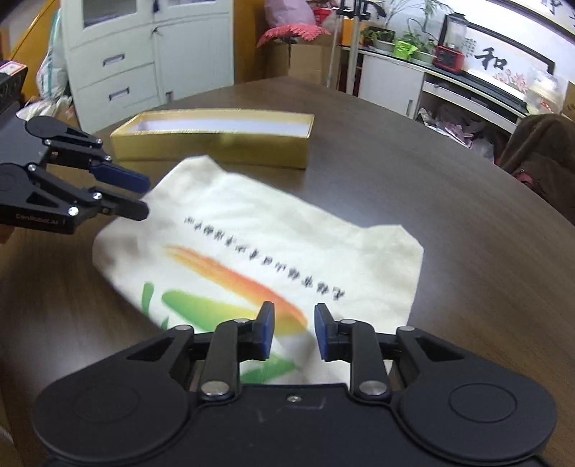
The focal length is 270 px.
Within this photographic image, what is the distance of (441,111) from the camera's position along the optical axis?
4.834ft

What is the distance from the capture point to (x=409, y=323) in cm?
18.4

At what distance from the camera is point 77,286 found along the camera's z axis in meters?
0.18

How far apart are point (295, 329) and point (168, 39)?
4.673 ft

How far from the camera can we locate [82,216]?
0.15 m

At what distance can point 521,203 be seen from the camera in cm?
33.6

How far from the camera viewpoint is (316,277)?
7.91 inches

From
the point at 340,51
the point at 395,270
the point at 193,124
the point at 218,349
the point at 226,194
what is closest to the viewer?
the point at 218,349

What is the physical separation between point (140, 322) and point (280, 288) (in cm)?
10.8

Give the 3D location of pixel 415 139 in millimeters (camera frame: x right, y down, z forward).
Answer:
(219, -199, 436)

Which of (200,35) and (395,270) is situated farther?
(200,35)

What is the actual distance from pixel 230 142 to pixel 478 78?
6.585ft

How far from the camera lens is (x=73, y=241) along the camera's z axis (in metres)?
0.21

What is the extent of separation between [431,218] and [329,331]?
0.23 m

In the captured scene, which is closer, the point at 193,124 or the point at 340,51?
the point at 193,124

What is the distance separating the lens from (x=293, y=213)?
0.816 feet

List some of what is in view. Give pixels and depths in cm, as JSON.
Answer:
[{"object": "table", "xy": [449, 200], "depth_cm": 30.4}]

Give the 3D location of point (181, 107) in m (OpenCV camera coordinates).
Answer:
(-0.257, -0.311, 0.500)
